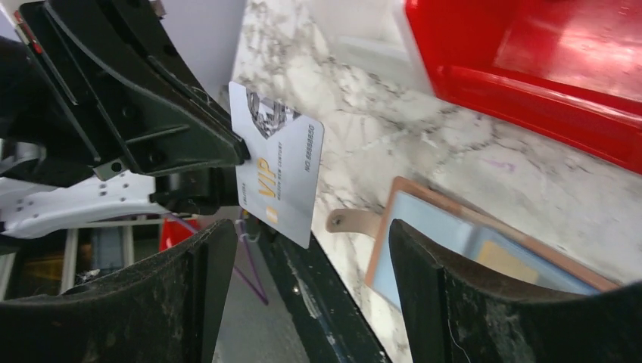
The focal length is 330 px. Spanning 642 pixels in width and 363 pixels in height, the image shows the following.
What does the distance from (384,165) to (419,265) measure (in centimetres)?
19.5

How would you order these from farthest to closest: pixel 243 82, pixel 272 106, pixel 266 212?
pixel 243 82, pixel 266 212, pixel 272 106

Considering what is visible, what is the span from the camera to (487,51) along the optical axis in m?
0.192

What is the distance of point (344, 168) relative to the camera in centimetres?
34.1

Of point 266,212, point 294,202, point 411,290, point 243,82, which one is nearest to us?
point 411,290

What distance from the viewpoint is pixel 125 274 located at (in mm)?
83

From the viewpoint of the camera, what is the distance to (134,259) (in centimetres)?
232.1

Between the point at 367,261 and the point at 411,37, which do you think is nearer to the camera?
the point at 411,37

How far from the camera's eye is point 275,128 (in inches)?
5.96

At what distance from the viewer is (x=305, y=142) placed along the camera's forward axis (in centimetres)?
14.3

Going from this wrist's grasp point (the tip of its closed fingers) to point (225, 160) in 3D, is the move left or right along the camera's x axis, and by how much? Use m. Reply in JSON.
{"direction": "left", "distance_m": 0.047}

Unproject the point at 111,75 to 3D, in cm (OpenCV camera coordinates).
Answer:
(-11.9, -6.1, 18.4)

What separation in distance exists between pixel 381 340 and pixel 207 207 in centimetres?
28.8

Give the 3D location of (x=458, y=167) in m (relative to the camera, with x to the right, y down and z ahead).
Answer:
(0.095, -0.011, 0.229)

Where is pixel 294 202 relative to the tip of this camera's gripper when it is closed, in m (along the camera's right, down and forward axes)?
(-0.009, -0.009, 0.020)

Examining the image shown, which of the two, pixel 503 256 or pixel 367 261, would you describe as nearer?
pixel 503 256

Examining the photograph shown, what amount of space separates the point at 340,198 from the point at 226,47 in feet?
1.513

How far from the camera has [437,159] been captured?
0.244 metres

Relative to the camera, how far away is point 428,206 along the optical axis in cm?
23.5

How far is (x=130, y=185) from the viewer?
42.9 centimetres

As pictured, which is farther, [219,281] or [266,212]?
[266,212]

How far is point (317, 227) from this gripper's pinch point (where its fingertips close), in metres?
0.239

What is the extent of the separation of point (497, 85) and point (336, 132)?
206 millimetres

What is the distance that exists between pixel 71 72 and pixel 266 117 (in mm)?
117

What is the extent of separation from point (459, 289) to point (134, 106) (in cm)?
19.8

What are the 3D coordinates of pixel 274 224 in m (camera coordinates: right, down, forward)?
(-0.028, 0.024, 0.193)

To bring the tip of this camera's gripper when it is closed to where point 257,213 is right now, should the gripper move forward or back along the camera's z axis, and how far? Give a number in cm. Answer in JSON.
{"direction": "forward", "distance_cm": 4.9}
